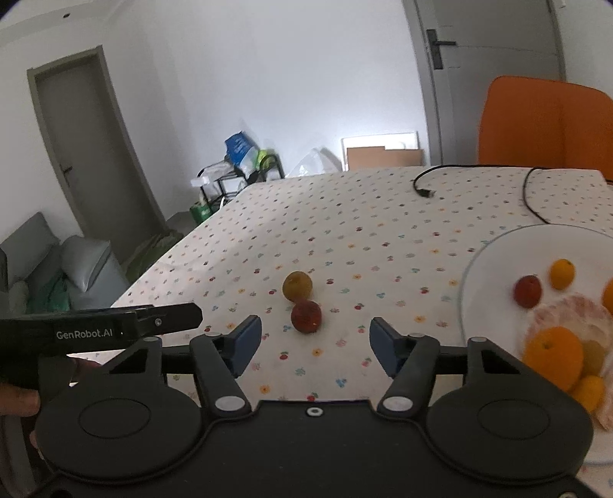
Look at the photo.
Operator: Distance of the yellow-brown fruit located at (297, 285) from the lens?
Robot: 0.8 feet or so.
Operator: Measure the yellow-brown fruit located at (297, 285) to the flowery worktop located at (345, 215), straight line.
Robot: About 0.5 feet.
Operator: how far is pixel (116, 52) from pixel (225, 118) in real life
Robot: roughly 5.0 feet
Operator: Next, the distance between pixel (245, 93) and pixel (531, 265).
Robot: ~6.6 feet
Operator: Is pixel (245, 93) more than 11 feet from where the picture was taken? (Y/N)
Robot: N.
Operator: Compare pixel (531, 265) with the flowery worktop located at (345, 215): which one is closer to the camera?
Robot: It looks like pixel (531, 265) is nearer.
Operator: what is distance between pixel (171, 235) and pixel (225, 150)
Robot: It comes to 3.2 feet.
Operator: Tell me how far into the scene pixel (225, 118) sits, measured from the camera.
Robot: Estimated at 6.2 feet.
